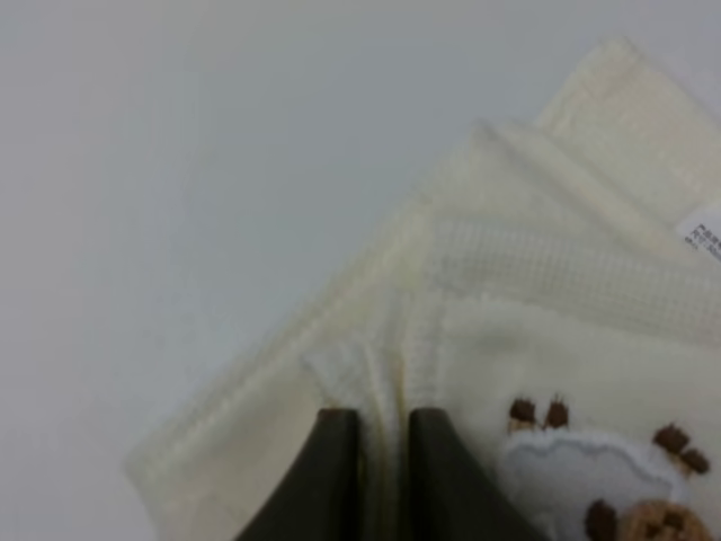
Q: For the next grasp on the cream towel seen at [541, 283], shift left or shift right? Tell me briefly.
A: Right!
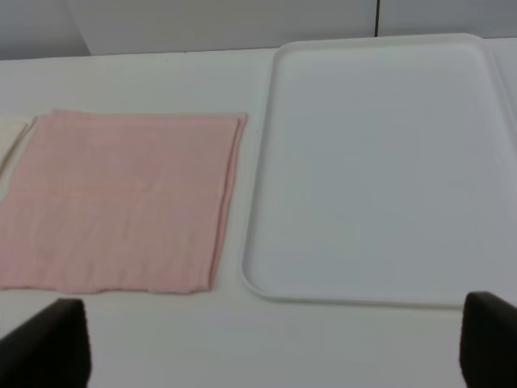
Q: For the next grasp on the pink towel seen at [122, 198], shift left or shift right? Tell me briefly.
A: Left!
